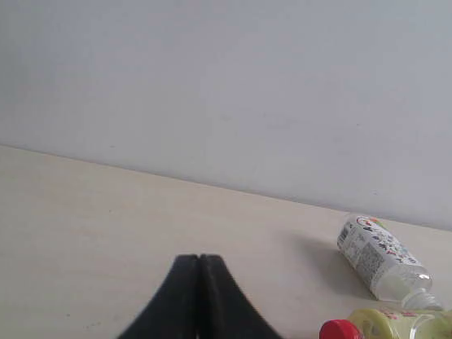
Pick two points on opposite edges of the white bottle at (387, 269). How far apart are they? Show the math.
Actual size ≈ 6.6 cm
Endpoints: (369, 287), (407, 251)
Apparent size = √((407 - 369)² + (287 - 251)²) = 52 px
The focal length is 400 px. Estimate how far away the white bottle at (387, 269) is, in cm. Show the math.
Depth = focal length × actual size / apparent size = 400 × 6.6 / 52 = 50.8 cm
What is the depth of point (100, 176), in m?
0.644
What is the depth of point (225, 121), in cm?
67.6
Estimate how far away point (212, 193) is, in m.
0.687
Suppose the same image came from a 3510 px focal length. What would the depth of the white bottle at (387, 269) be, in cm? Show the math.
Depth = focal length × actual size / apparent size = 3510 × 6.6 / 52 = 445.5 cm
